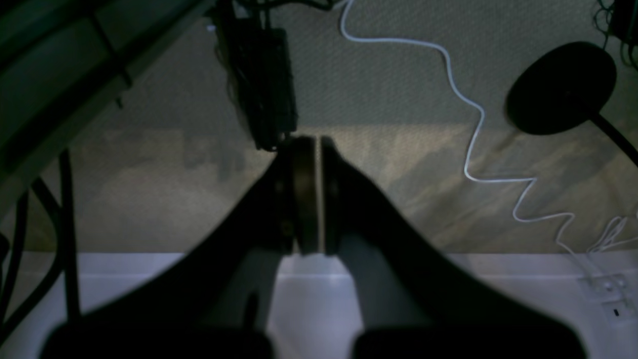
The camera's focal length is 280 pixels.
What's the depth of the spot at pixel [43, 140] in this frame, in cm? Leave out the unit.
13.0

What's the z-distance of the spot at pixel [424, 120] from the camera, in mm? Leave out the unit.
678

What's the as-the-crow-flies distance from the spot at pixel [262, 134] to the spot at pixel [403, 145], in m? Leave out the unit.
0.358

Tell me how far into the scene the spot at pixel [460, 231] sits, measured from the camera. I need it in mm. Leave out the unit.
984

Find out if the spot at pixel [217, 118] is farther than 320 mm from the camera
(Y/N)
Y

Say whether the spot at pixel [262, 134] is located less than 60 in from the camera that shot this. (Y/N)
Y

